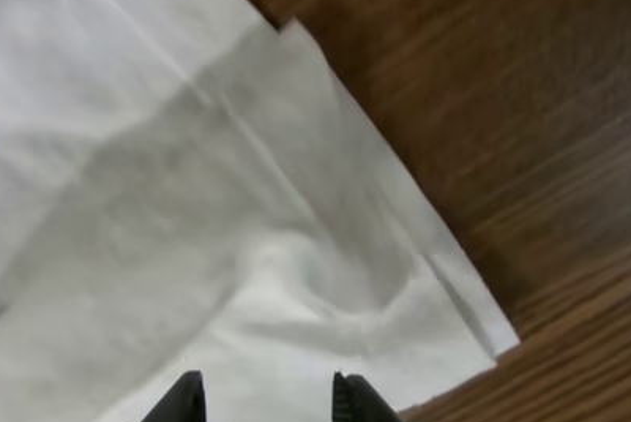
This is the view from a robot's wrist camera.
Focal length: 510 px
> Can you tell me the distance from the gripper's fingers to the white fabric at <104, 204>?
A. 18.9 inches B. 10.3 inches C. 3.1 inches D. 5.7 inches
C
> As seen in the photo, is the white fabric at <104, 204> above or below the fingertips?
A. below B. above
B
